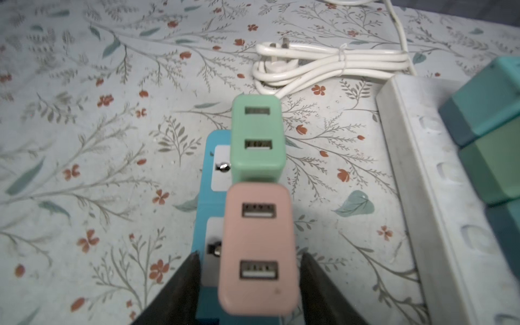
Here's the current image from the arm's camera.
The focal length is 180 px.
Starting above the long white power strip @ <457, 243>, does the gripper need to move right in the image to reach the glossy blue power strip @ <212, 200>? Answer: No.
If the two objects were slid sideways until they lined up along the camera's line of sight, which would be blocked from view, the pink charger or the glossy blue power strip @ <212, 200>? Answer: The glossy blue power strip.
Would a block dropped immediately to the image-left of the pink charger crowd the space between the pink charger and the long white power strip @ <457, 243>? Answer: No.
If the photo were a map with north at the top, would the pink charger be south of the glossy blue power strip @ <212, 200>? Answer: Yes.
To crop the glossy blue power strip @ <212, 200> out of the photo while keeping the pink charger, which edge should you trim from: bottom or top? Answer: Top.
